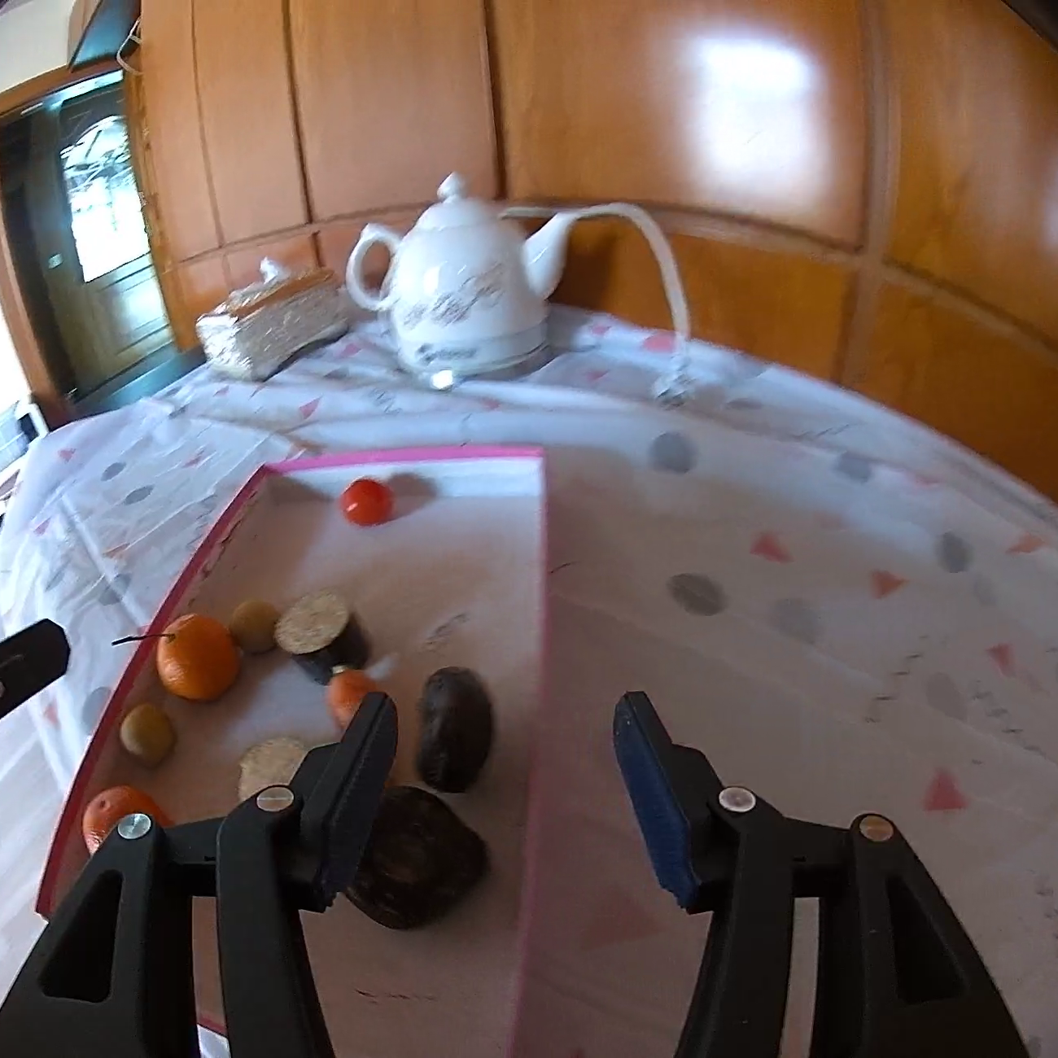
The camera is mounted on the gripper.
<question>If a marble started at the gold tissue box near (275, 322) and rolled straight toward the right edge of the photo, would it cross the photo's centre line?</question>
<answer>yes</answer>
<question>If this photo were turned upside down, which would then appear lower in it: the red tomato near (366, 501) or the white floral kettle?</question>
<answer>the white floral kettle</answer>
